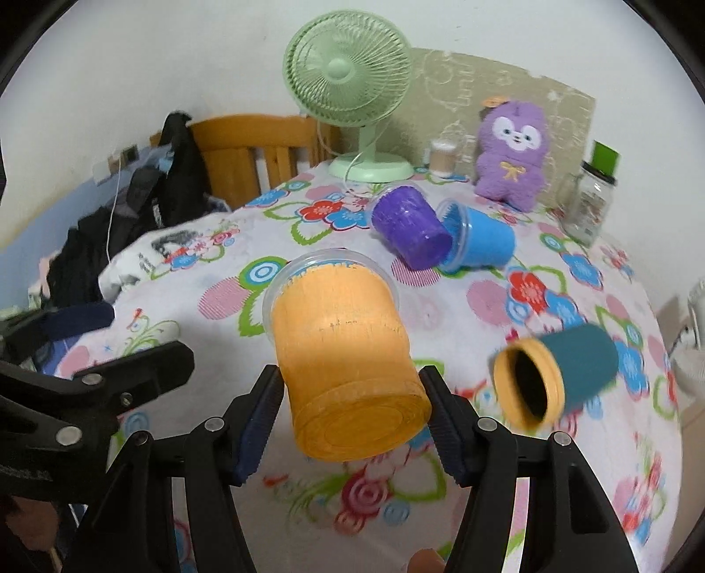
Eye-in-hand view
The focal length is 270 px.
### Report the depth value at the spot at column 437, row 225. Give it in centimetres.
24.4 cm

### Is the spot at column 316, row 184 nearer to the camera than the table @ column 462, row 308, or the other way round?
The table @ column 462, row 308

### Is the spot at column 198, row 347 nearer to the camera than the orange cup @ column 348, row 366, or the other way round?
The orange cup @ column 348, row 366

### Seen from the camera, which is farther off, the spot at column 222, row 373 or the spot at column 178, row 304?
The spot at column 178, row 304

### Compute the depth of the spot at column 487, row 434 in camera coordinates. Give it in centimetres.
6.8 cm

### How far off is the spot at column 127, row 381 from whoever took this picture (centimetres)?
6.4 cm

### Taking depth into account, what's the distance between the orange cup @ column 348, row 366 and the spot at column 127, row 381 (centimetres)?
7.9 cm

